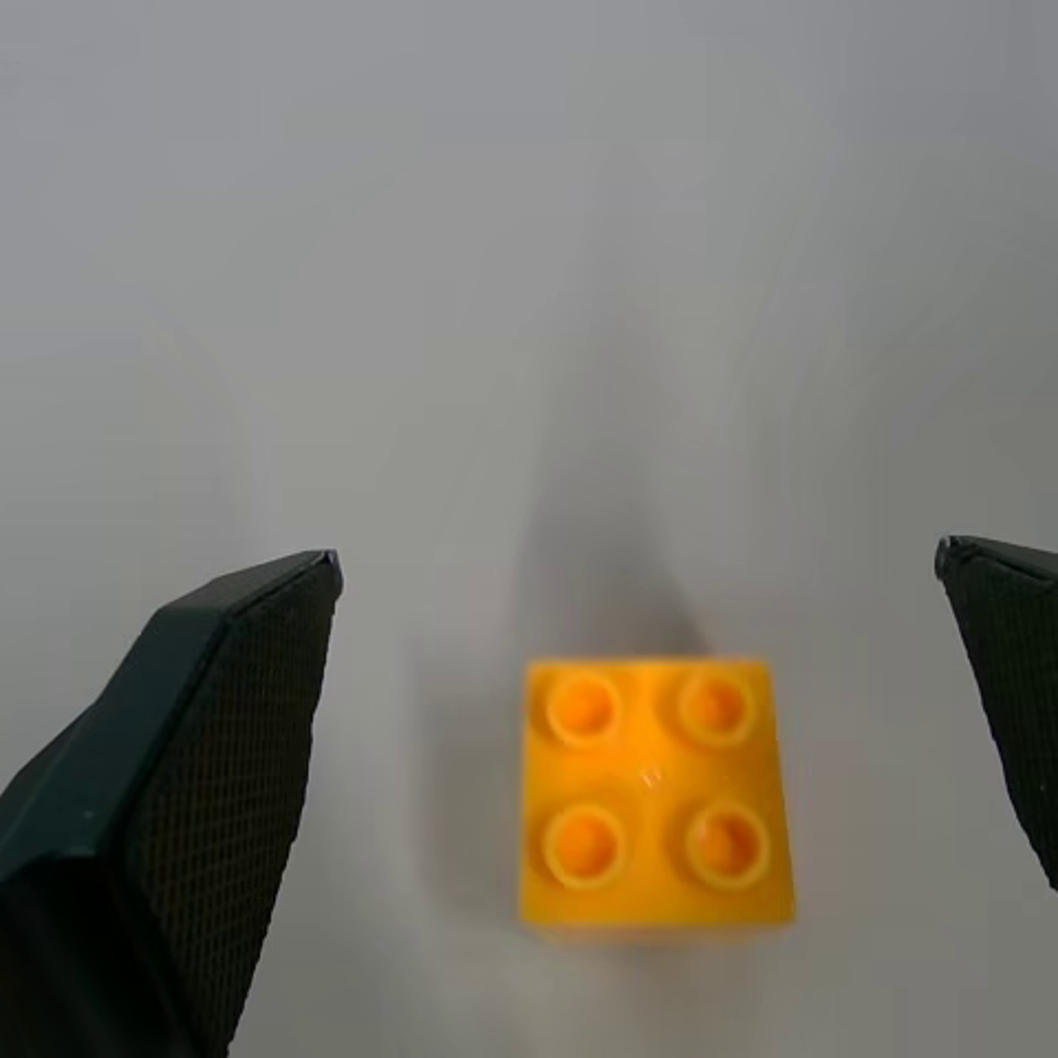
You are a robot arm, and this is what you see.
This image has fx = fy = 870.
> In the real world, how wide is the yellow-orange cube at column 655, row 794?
roughly 1.3 inches
